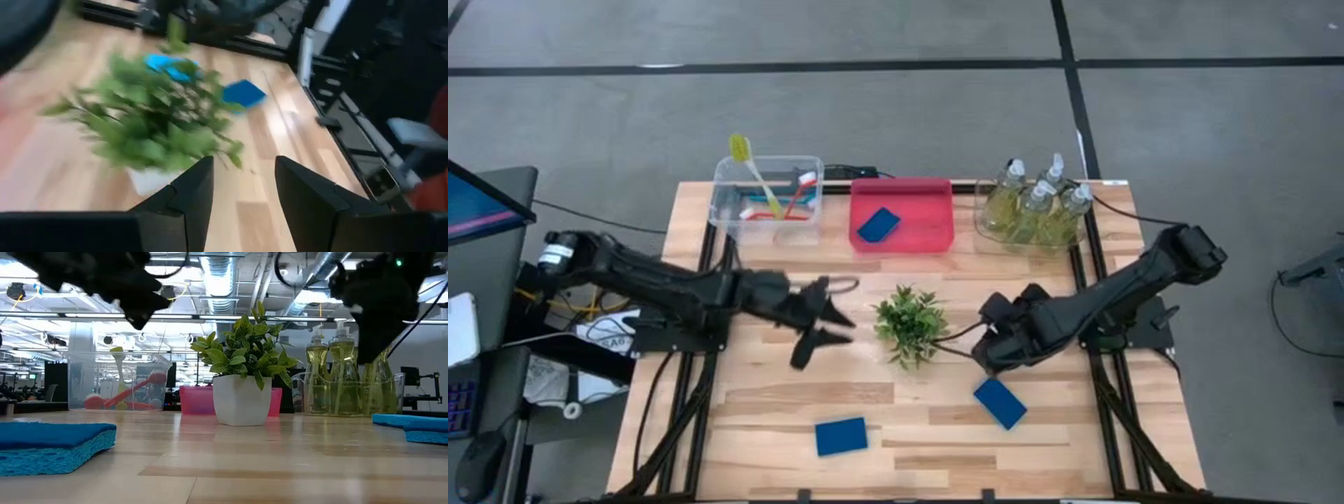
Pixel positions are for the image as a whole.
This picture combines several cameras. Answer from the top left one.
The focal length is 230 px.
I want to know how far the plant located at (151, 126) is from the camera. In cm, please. 19.5
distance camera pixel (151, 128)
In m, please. 0.195
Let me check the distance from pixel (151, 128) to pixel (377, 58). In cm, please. 72.2
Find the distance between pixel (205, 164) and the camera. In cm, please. 9.4
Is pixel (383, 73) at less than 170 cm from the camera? Nope.
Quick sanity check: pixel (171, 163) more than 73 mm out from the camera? Yep.
